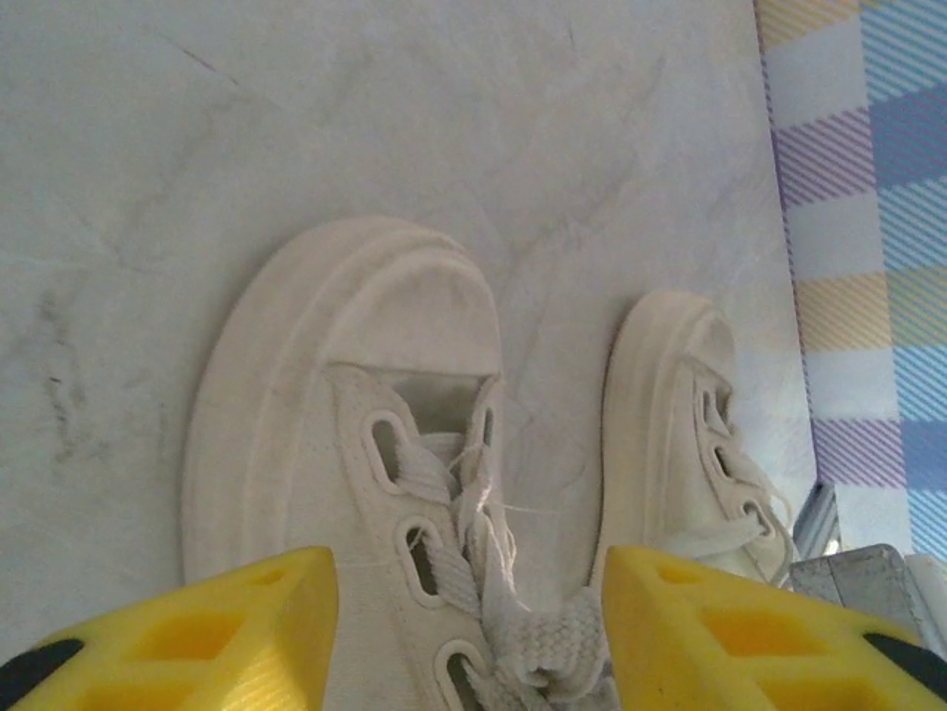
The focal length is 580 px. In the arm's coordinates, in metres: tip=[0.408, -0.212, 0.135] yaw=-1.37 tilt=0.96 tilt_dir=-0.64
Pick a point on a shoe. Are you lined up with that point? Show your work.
Shoe: pixel (346, 433)
Going straight down, the gripper lands at: (235, 522)
Error right in the image ≈ 0.023 m
Error up in the image ≈ 0.023 m
Image right, in the arm's axes = (cos(yaw), sin(yaw)) = (cos(-1.37), sin(-1.37)) = (0.199, -0.980)
Image up, in the arm's axes = (-sin(yaw), cos(yaw)) = (0.980, 0.199)
Move = error right × image right + error up × image up = 0.023 × (0.199, -0.980) + 0.023 × (0.980, 0.199) = (0.027, -0.018) m
Goal = tip + move = (0.408, -0.212) + (0.027, -0.018) = (0.435, -0.230) m
Length of the move = √(0.027² + (-0.018)²) = 0.032 m
Lined up (within 0.02 m)? 0.032 ≥ 0.02, so no
